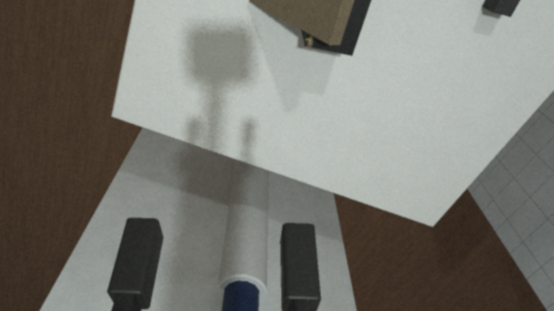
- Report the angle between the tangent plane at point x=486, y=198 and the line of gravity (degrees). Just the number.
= 0
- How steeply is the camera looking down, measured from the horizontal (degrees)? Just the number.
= 57
